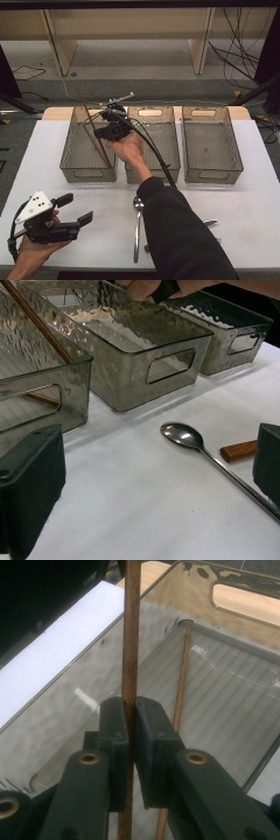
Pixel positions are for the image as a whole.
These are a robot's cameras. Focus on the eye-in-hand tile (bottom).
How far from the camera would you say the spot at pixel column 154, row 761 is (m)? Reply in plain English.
The distance between the camera and the spot at pixel column 154, row 761 comes out to 0.075 m.

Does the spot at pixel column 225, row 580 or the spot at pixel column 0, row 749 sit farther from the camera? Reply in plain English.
In this photo, of the spot at pixel column 225, row 580 and the spot at pixel column 0, row 749, the more distant one is the spot at pixel column 225, row 580.

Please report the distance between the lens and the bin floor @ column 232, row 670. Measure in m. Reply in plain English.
Along the camera's viewing axis, the bin floor @ column 232, row 670 is 0.264 m out.

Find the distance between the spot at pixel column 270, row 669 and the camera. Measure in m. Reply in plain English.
In this image, the depth of the spot at pixel column 270, row 669 is roughly 0.258 m.

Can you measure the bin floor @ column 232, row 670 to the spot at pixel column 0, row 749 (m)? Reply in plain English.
The direct distance between the bin floor @ column 232, row 670 and the spot at pixel column 0, row 749 works out to 0.225 m.

